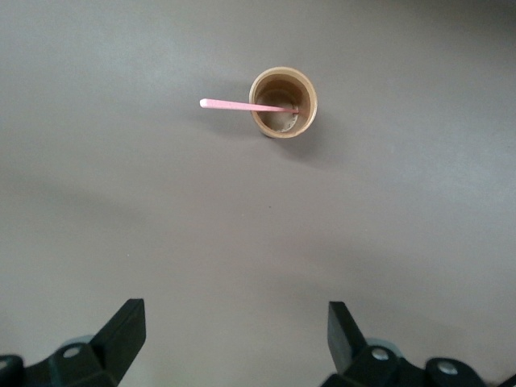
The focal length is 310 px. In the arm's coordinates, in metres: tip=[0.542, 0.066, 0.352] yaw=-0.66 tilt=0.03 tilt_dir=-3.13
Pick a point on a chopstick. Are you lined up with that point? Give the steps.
Chopstick: at (246, 105)
Going straight down, the gripper lands at: (256, 202)
Error right in the picture ≈ -0.005 m
Error up in the picture ≈ 0.134 m
Picture right, in the arm's axes = (cos(yaw), sin(yaw)) = (cos(-0.66), sin(-0.66)) = (0.790, -0.613)
Picture up, in the arm's axes = (-sin(yaw), cos(yaw)) = (0.613, 0.790)
Move = error right × picture right + error up × picture up = -0.005 × (0.790, -0.613) + 0.134 × (0.613, 0.790) = (0.078, 0.109) m
New position = tip + move = (0.542, 0.066) + (0.078, 0.109) = (0.620, 0.175) m
Length of the move = √(0.078² + 0.109²) = 0.134 m
Lined up (within 0.02 m)? 0.134 ≥ 0.02, so no
